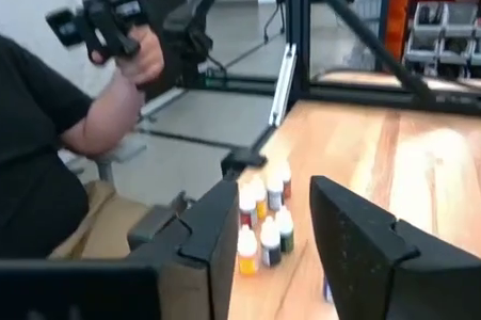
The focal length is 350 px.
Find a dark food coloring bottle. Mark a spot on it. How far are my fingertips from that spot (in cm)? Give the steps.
Where the fingertips would meet: pixel (275, 188), depth: about 10.9 cm
Dark food coloring bottle: pixel (272, 256), depth: about 31.8 cm
Forward = object depth - fingertip depth = 31.8 - 10.9 = 20.9 cm
Right of the fingertips: about 1.8 cm
Down from the fingertips: about 9.8 cm
Distance = sqrt(forward^2 + right^2 + down^2) = sqrt(20.9^2 + 1.8^2 + 9.8^2) = 23.2 cm
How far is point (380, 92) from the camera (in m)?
0.627
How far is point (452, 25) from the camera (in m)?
1.848
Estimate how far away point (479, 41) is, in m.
1.826
